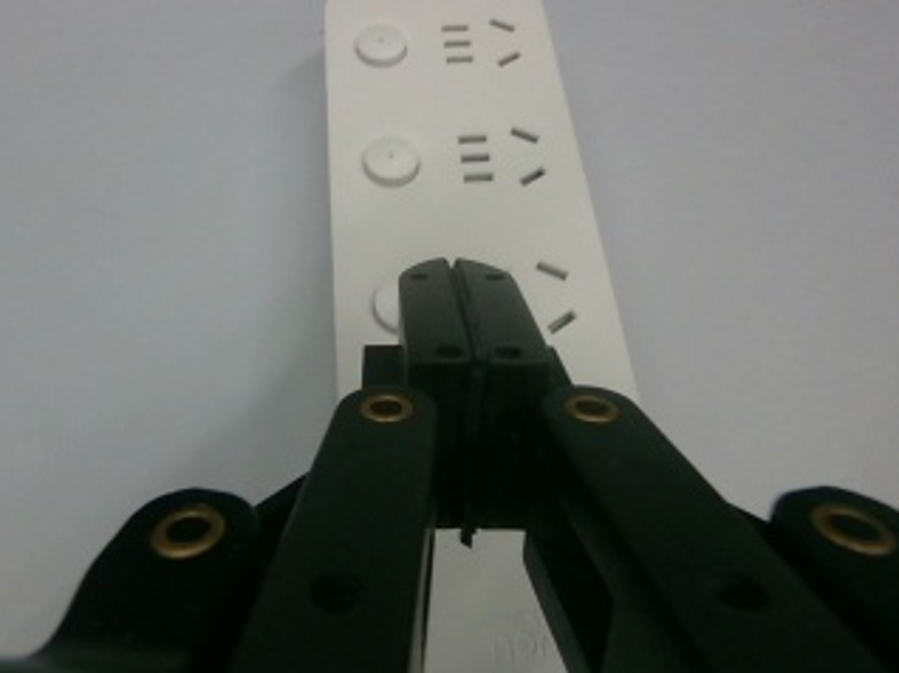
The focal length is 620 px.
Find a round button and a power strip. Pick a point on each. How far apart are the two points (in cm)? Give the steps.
Round button: pixel (391, 159), depth ≈ 16.4 cm
Power strip: pixel (453, 162), depth ≈ 16.6 cm
Offset in the image plane ≈ 1.7 cm
Depth offset = 16.6 - 16.4 = 0.2 cm
Distance = sqrt(offset in the image plane^2 + depth offset^2) = sqrt(1.7^2 + 0.2^2) = 1.7 cm
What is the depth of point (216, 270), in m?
0.183
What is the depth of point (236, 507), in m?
0.063
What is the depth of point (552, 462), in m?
0.072
